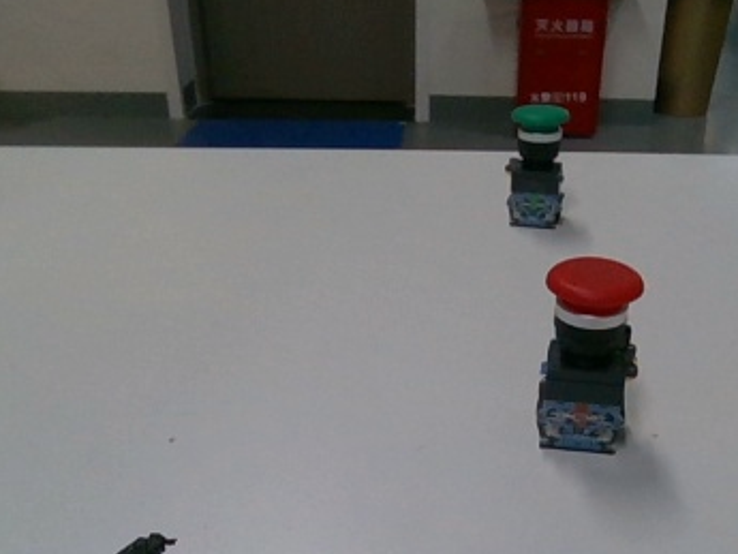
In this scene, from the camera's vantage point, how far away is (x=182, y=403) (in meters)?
0.401

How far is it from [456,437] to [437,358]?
69 mm

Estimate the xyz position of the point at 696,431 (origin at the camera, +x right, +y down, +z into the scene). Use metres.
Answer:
(0.146, 0.068, 0.364)

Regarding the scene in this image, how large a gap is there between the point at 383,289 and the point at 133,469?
19.6 centimetres

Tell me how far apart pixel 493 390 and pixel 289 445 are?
0.100m

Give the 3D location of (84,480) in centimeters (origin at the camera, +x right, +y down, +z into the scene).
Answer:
(-11.7, 8.4, 35.2)

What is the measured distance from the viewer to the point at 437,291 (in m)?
0.498

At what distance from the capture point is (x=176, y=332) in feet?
1.527

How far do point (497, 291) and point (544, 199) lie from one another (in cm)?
10.7

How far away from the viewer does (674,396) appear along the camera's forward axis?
0.389 metres

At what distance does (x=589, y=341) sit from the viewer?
327 millimetres

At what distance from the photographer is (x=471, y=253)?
54.7cm

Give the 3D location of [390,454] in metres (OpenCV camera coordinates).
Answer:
(0.009, 0.076, 0.357)

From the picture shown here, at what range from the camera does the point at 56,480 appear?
0.353 meters

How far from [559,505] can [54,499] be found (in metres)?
0.201

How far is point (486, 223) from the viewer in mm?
590

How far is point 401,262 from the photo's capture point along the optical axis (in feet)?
1.760
